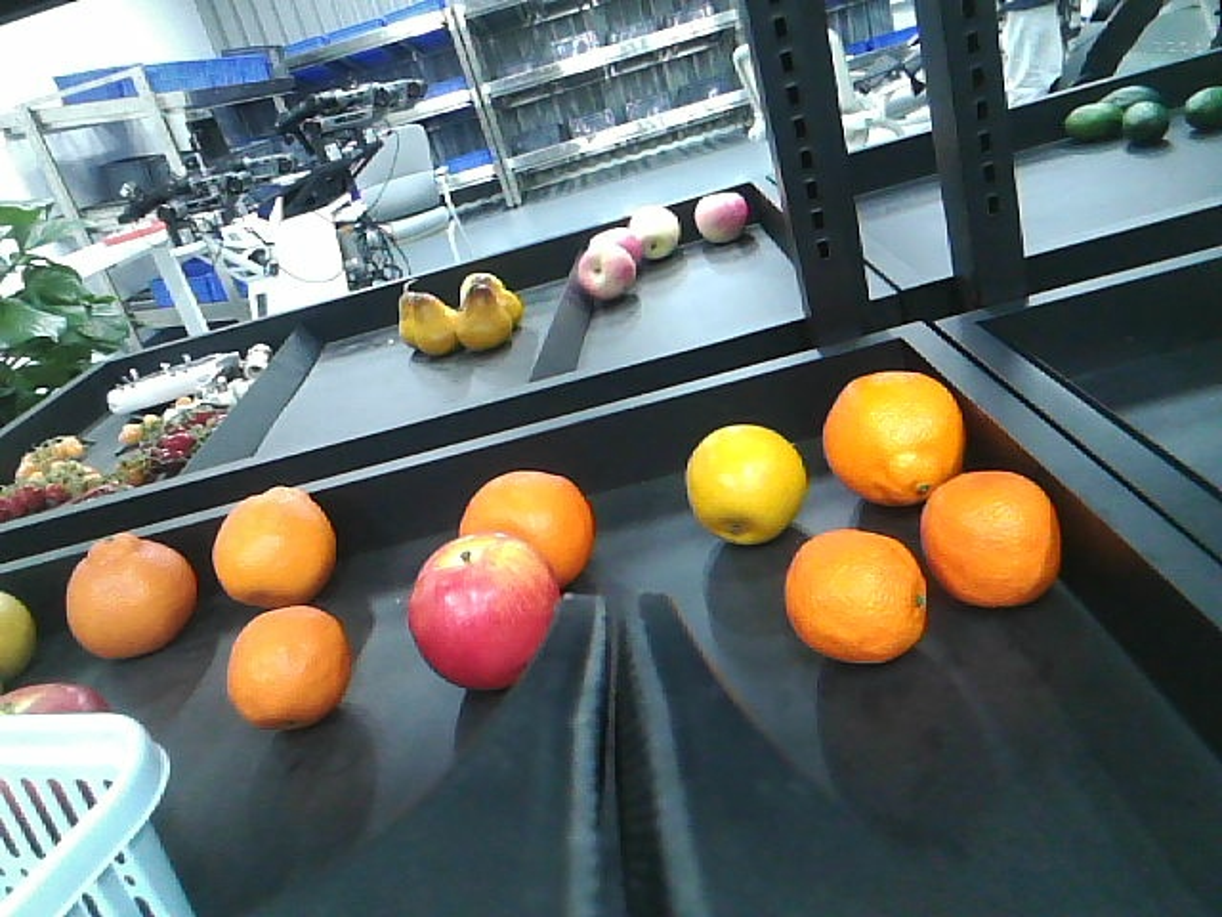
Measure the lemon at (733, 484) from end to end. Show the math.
Real span ≈ 8.4 cm
Edges: (686, 484), (806, 484)
Span in pixels = 806 − 686 = 120 px
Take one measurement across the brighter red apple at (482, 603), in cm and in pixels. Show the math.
Real span ≈ 9.1 cm
Edges: (453, 683), (507, 536)
Span in pixels = √((507 − 453)² + (683 − 536)²) = 157 px
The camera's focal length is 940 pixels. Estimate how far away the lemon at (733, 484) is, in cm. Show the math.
Distance = focal length × real span / span in pixels = 940 × 8.4 / 120 = 65.8 cm
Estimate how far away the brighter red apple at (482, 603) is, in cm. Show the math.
Distance = focal length × real span / span in pixels = 940 × 9.1 / 157 = 54.5 cm
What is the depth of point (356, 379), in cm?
130.9
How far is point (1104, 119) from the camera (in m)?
1.242
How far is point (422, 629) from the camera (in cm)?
55.0
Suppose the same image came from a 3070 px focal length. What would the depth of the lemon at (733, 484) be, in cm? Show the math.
Distance = focal length × real span / span in pixels = 3070 × 8.4 / 120 = 214.9 cm
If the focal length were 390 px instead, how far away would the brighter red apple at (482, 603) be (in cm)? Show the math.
Distance = focal length × real span / span in pixels = 390 × 9.1 / 157 = 22.6 cm
